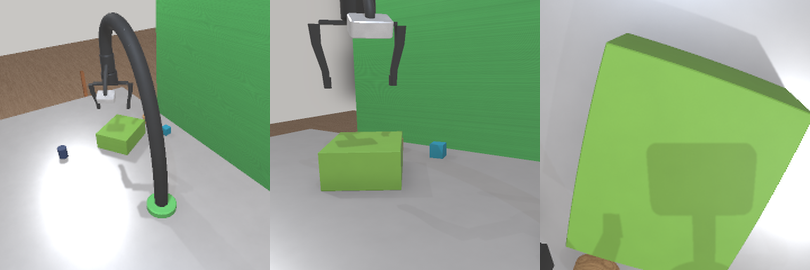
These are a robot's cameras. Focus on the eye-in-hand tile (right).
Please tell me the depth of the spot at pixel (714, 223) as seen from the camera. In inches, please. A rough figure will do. 9 inches.
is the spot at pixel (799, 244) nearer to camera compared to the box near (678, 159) No.
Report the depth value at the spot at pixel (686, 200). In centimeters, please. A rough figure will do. 22 centimeters.
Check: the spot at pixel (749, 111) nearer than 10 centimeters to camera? No.
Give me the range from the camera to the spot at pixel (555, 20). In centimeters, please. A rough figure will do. 23 centimeters.
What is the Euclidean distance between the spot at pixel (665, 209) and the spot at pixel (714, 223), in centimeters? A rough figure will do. 4 centimeters.
